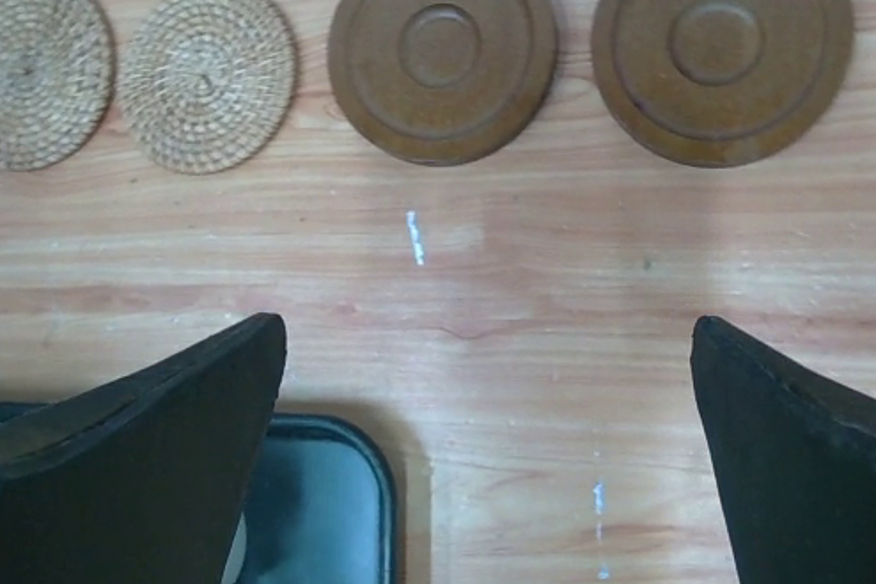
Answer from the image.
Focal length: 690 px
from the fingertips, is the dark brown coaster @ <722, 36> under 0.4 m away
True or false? True
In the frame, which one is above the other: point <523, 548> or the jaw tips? The jaw tips
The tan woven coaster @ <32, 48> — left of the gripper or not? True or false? True
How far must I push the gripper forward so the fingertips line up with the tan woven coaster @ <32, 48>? 0.237 m
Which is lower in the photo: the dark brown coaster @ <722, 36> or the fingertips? The fingertips
